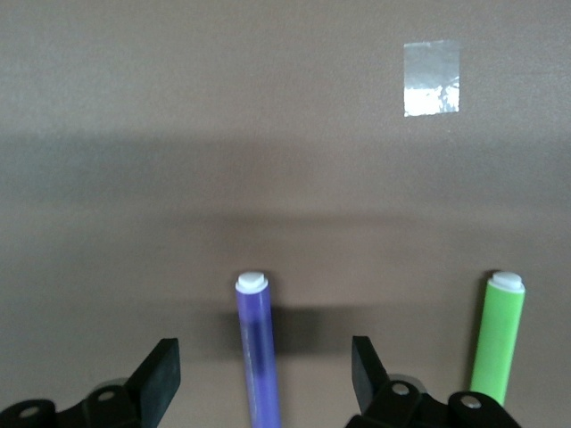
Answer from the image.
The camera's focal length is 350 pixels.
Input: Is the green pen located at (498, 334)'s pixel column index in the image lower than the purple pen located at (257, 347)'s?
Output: No
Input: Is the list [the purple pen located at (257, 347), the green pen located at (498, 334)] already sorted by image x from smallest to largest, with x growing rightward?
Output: Yes
